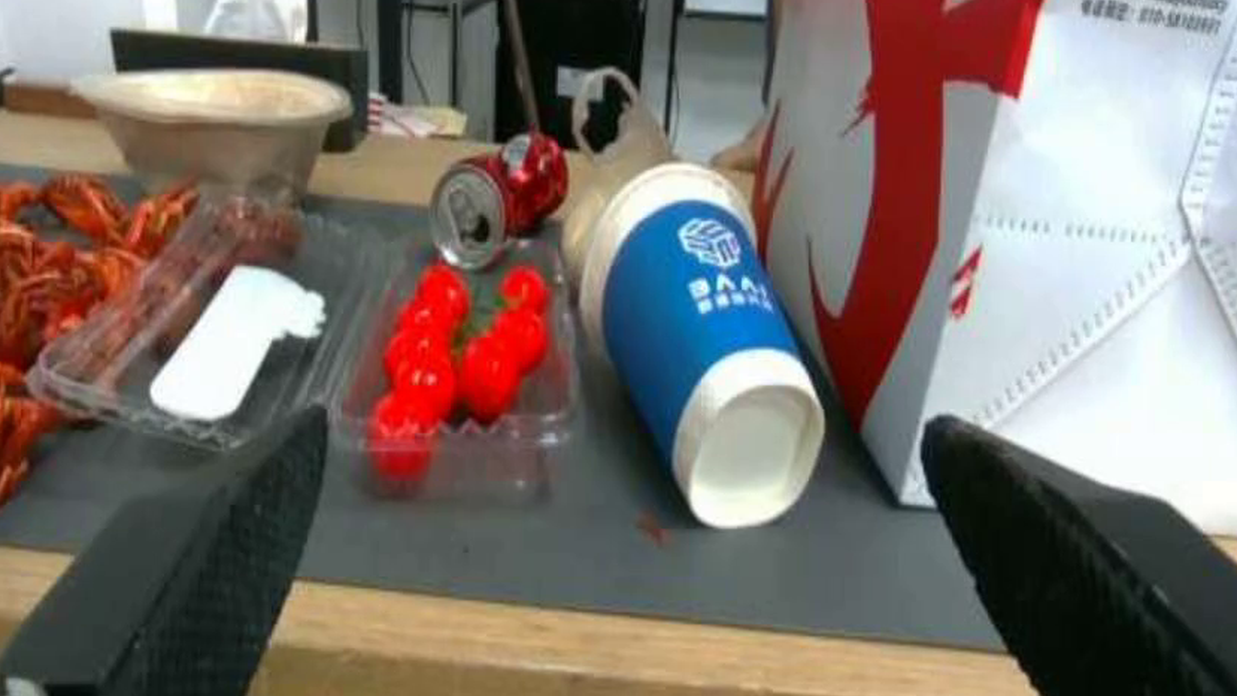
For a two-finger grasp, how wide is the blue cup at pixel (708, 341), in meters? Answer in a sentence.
To fit around the blue cup at pixel (708, 341), the fingers should spread 0.074 m.
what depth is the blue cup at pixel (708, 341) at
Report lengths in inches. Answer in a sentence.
The depth of the blue cup at pixel (708, 341) is 11.0 in.
